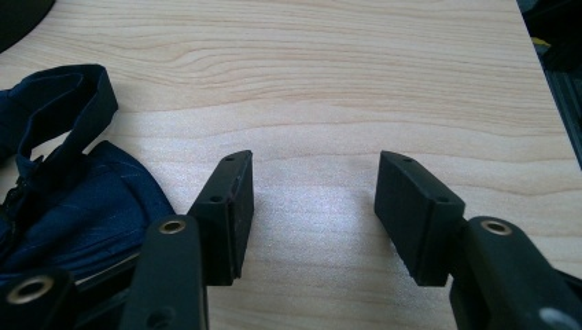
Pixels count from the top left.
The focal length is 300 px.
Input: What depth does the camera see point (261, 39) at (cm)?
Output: I'd estimate 15.7cm.
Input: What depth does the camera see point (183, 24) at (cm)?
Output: I'd estimate 16.3cm.
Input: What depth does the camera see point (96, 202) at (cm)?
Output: I'd estimate 10.0cm.
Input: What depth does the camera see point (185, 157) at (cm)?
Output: I'd estimate 12.2cm.
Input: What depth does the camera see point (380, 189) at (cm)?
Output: I'd estimate 9.6cm.
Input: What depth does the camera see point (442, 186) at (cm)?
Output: I'd estimate 7.4cm.
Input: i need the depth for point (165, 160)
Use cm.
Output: Roughly 12.1cm from the viewpoint.
